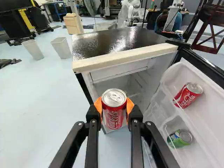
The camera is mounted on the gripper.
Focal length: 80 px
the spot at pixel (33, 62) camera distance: 1.888m.
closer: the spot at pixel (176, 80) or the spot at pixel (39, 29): The spot at pixel (176, 80).
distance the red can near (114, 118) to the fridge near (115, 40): 0.383m.
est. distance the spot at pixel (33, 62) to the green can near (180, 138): 2.764m.
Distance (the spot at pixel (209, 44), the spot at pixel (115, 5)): 4.862m.
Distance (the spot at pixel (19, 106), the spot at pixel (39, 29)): 4.116m.
